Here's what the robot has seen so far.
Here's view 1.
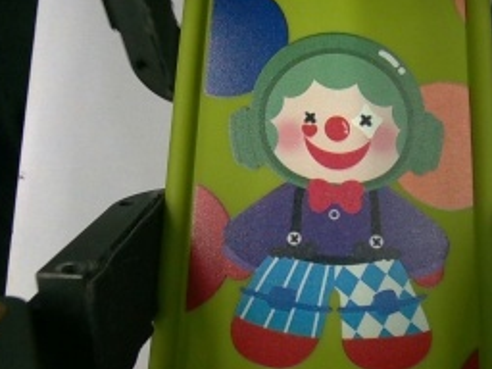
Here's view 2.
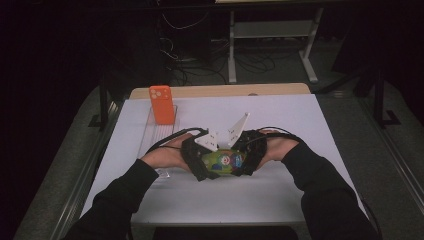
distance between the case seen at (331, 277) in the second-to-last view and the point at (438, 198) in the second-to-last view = 0.026m
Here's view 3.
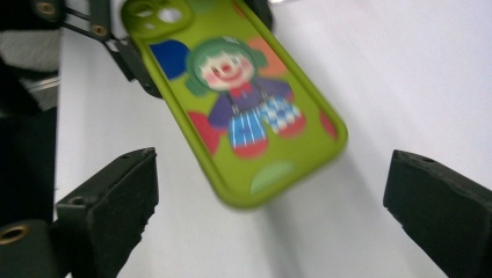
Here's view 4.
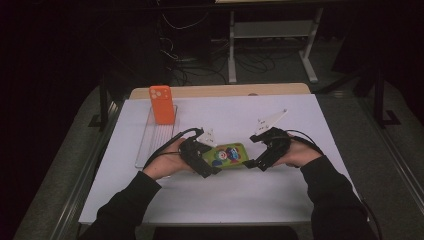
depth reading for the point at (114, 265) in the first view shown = 0.065m
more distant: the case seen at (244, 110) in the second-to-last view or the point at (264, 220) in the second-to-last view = The point at (264, 220) in the second-to-last view
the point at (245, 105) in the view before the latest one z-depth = 0.131m
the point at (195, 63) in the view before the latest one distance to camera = 0.140m
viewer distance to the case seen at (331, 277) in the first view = 0.077m
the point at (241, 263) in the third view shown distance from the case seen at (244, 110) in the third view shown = 0.111m
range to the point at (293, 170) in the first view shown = 0.081m
